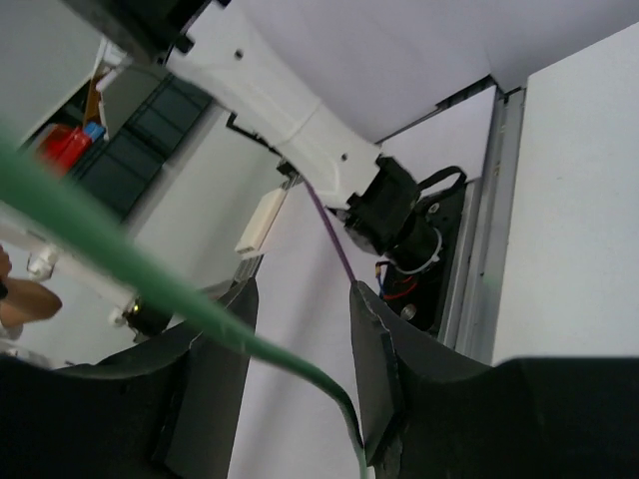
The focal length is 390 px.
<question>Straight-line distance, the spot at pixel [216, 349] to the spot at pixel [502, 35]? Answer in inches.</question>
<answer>roughly 24.0 in</answer>
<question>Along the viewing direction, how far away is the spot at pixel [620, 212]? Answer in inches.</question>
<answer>roughly 13.0 in</answer>
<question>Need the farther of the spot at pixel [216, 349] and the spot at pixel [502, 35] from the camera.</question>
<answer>the spot at pixel [502, 35]</answer>
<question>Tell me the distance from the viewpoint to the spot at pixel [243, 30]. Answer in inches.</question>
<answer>roughly 11.8 in</answer>
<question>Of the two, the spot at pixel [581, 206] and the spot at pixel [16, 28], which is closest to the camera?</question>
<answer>the spot at pixel [581, 206]</answer>
